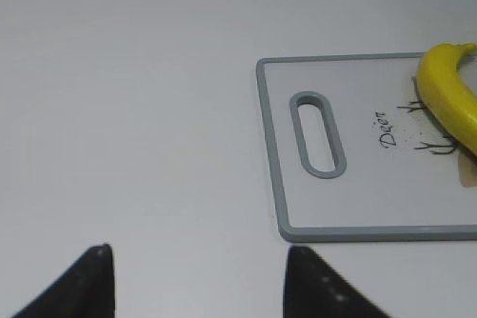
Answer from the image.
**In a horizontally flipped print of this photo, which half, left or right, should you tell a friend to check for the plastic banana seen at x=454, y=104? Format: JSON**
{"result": "left"}

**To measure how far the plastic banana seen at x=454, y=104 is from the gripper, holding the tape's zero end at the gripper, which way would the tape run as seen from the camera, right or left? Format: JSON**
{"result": "right"}

